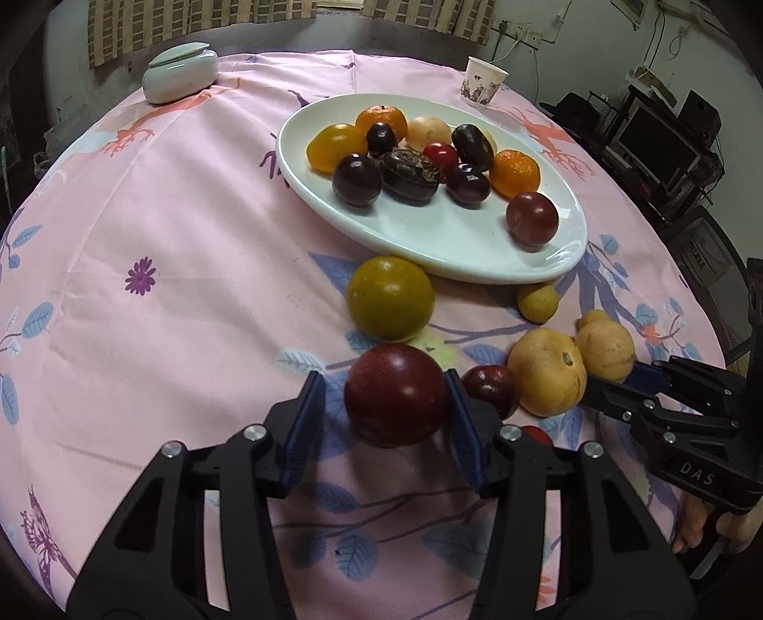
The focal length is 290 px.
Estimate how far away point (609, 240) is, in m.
0.241
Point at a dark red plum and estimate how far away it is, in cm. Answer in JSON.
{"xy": [396, 395], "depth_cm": 9.6}
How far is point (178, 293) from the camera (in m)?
0.135
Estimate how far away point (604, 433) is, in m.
0.132
